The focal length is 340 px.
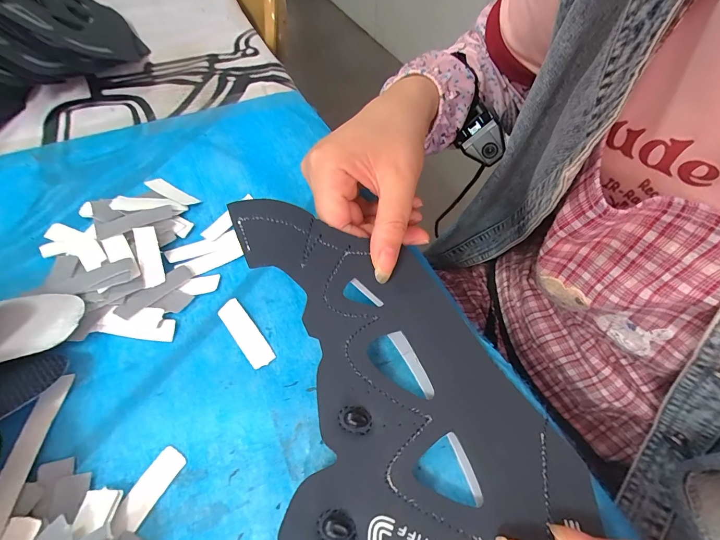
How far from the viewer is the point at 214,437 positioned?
0.167 metres

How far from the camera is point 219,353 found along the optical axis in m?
0.190

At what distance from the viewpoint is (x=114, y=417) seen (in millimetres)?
169

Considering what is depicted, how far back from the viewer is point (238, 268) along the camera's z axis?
0.742 ft

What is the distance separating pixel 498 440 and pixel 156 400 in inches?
6.64

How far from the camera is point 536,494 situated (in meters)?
0.149

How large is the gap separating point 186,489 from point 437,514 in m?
0.110

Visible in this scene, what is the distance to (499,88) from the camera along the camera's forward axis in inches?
11.75

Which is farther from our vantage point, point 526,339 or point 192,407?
point 526,339

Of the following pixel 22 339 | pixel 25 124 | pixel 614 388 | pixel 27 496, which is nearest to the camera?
pixel 27 496

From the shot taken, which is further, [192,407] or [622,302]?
[622,302]

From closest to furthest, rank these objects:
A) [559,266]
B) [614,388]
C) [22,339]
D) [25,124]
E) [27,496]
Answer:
[27,496], [22,339], [559,266], [614,388], [25,124]

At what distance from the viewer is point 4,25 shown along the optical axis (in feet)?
0.906

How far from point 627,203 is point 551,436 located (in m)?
0.134

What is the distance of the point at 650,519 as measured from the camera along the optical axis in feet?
0.791

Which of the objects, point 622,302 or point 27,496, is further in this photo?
point 622,302

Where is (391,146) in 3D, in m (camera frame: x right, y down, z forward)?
(0.019, -0.072, 0.201)

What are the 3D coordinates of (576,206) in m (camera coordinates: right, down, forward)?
(0.117, -0.035, 0.186)

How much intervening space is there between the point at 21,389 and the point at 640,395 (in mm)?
385

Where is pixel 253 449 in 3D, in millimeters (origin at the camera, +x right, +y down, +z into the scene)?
(-51, 86, 165)

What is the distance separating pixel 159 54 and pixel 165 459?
38.1 centimetres

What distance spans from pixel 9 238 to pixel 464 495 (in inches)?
12.26

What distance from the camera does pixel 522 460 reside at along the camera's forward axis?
0.519 feet
